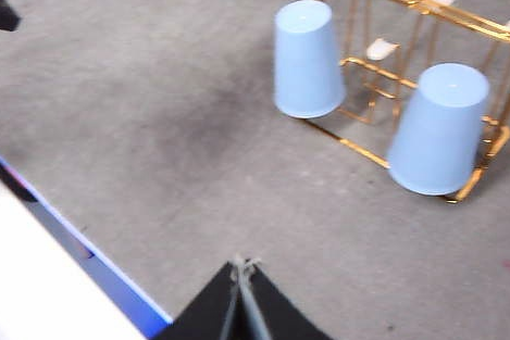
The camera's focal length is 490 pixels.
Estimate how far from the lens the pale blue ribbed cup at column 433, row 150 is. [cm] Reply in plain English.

Seen from the camera, the pale blue ribbed cup at column 433, row 150 lies at a depth of 44.8 cm.

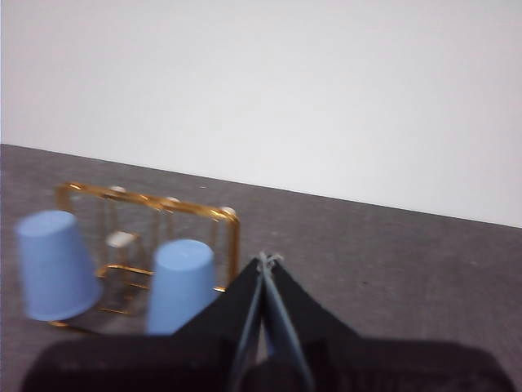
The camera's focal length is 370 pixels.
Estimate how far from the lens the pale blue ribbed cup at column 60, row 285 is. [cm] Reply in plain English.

Seen from the camera, the pale blue ribbed cup at column 60, row 285 lies at a depth of 40.8 cm.

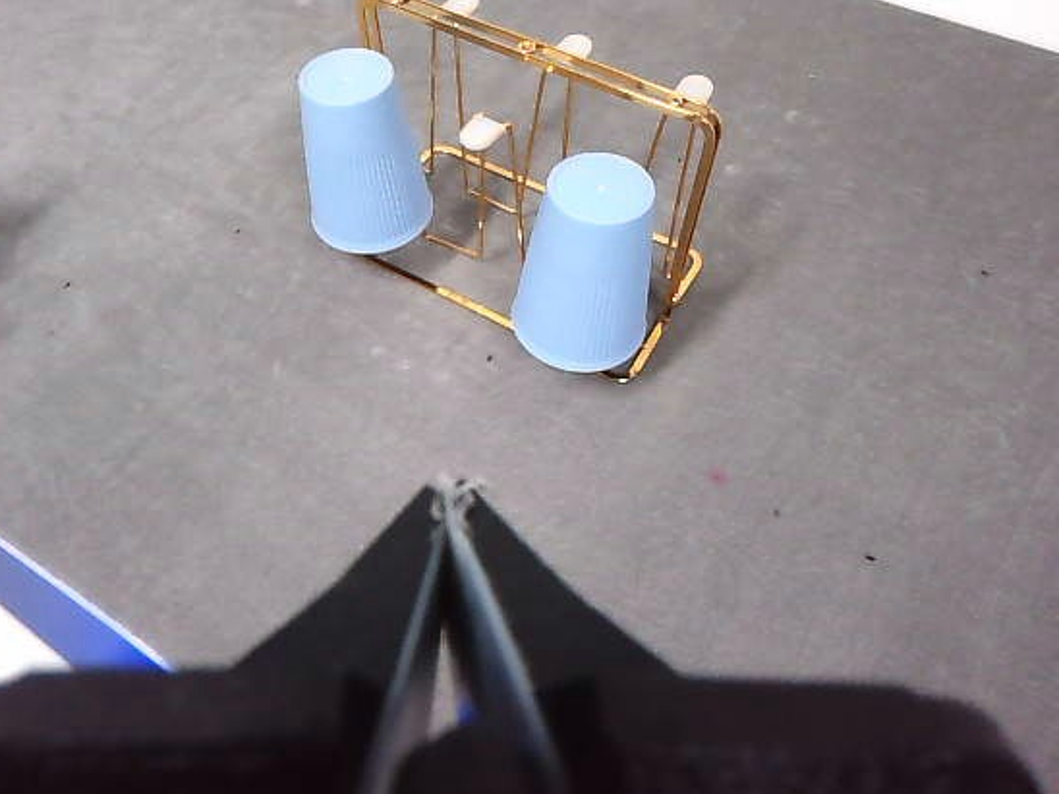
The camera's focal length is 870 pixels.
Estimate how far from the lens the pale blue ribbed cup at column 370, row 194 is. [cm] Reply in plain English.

Seen from the camera, the pale blue ribbed cup at column 370, row 194 lies at a depth of 52.7 cm.

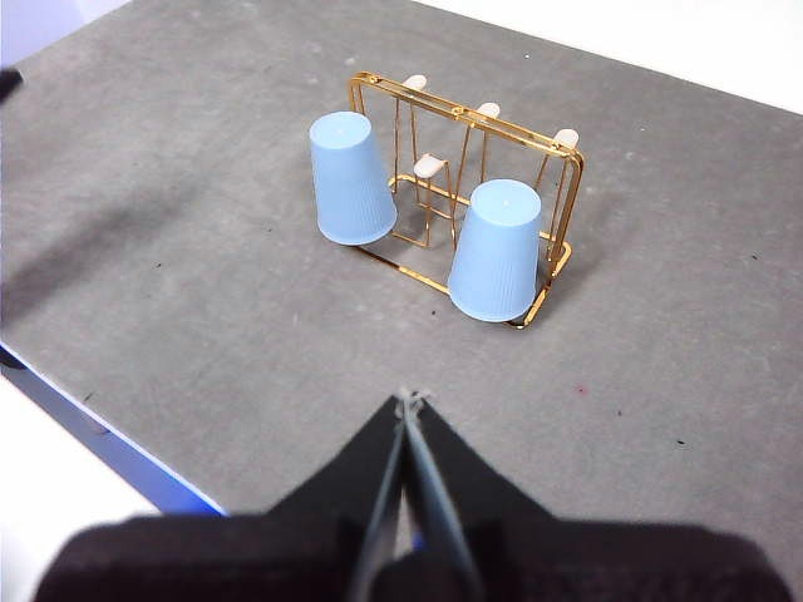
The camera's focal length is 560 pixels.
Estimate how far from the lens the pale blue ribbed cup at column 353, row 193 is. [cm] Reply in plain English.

Seen from the camera, the pale blue ribbed cup at column 353, row 193 lies at a depth of 51.7 cm.

